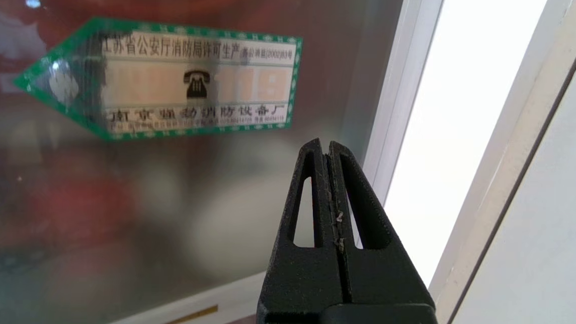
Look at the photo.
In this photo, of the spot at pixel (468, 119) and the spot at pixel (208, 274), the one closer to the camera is the spot at pixel (468, 119).
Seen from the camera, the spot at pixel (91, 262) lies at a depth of 38.9 centimetres.
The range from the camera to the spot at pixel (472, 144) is 38.7 centimetres.
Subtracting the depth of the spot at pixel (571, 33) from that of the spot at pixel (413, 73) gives 13.8 centimetres.
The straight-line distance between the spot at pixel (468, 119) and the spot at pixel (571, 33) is 12.5 centimetres.
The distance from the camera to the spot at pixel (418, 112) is 43.6 centimetres.
